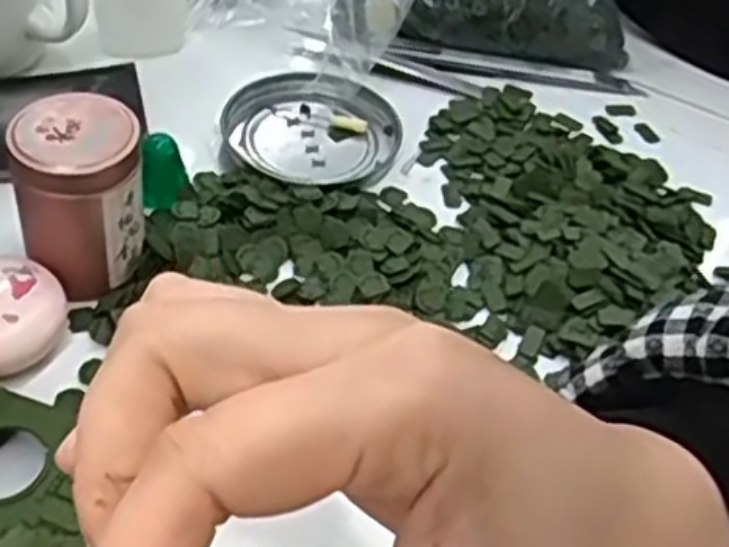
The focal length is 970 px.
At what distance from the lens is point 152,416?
16.7cm

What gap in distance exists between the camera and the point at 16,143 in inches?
12.55

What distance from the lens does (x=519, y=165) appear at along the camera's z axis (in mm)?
430

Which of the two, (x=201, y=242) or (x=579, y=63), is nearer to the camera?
(x=201, y=242)

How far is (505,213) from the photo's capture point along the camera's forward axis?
15.98 inches

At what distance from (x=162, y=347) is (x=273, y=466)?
0.101 ft

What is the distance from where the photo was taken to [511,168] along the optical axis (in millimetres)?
430

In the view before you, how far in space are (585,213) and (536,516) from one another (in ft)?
0.84

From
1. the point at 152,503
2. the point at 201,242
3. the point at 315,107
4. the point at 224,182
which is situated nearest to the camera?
the point at 152,503

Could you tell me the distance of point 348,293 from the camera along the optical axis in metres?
0.37

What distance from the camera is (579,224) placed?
398mm

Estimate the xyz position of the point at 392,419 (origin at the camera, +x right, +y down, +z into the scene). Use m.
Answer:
(0.004, 0.023, 0.157)

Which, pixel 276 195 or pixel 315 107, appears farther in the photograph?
pixel 315 107

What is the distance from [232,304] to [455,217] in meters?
0.25

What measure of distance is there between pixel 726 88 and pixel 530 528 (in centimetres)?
40.1

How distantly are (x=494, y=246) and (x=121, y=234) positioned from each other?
0.15m

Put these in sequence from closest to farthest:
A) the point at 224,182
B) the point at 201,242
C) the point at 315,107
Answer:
the point at 201,242 < the point at 224,182 < the point at 315,107

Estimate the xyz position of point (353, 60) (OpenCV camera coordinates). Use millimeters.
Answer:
(-6, -106, 479)

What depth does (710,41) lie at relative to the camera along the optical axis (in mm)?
515

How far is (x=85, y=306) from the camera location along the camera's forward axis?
0.35 metres

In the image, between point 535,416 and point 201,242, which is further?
point 201,242

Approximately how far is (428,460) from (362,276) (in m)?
0.22

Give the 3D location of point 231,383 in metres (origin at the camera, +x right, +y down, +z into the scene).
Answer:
(-0.024, 0.019, 0.171)
